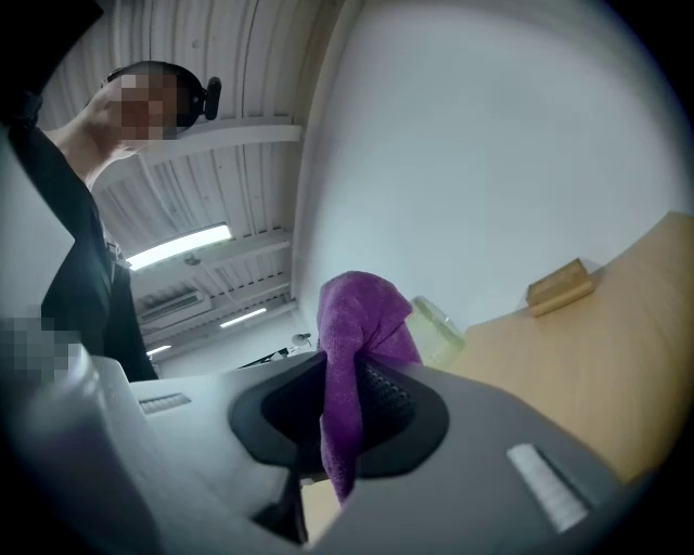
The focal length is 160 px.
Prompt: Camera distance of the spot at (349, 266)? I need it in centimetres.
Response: Roughly 146.8 cm

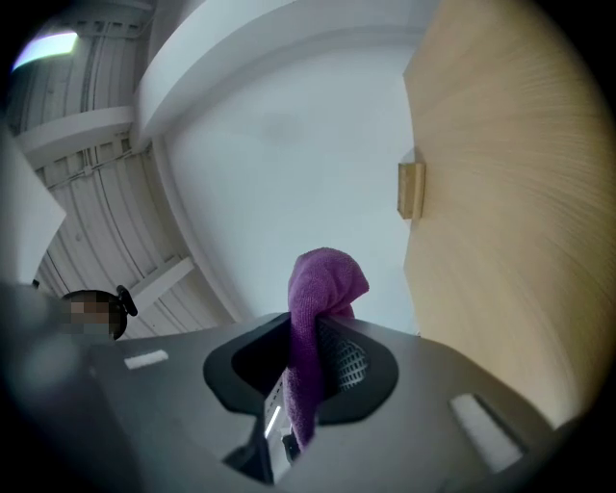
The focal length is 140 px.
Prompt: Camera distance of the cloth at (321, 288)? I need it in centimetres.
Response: Roughly 9.9 cm

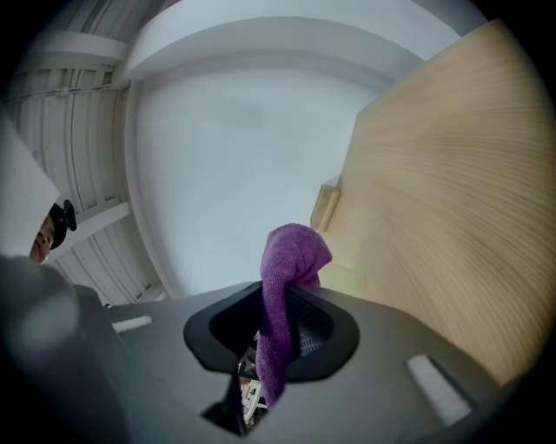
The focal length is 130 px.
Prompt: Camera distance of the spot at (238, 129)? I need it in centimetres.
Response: Roughly 64.4 cm

